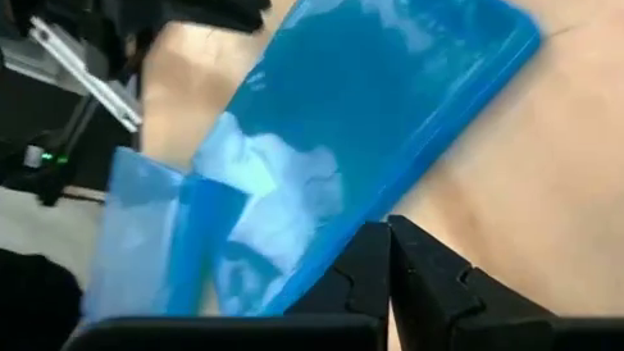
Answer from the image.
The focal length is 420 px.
Q1. What distance is pixel [505, 350] from the camera at?
[A] 4.4 centimetres
[B] 1.7 centimetres
[C] 2.7 centimetres
[D] 1.0 centimetres
A1. A

Q2. Based on this photo, what's the distance between pixel [452, 274] and pixel [505, 350]?
[A] 2.6 centimetres
[B] 4.7 centimetres
[C] 15.7 centimetres
[D] 8.6 centimetres
A2. A

Q3. Depth-wise, how much farther is pixel [58, 14] than pixel [351, 249]?
[A] 14.7 centimetres
[B] 23.2 centimetres
[C] 9.3 centimetres
[D] 36.7 centimetres
A3. A

Q4. What's the range from the camera to pixel [45, 8]?
[A] 22.4 centimetres
[B] 5.3 centimetres
[C] 10.9 centimetres
A4. A

Q5. Which is closer: pixel [60, 17], pixel [396, 277]?
[A] pixel [396, 277]
[B] pixel [60, 17]
A5. A

Q6. Work out how far pixel [452, 274] is from the camera's viewpoint.
[A] 16.0 centimetres
[B] 10.6 centimetres
[C] 7.0 centimetres
[D] 24.3 centimetres
A6. C

Q7. How far does pixel [396, 277] sit from pixel [351, 249] in centimeters?
A7. 1.3 centimetres

Q8. Calculate the distance from pixel [58, 14] to pixel [45, 8]. Measure in centimeters.
A8. 0.6 centimetres

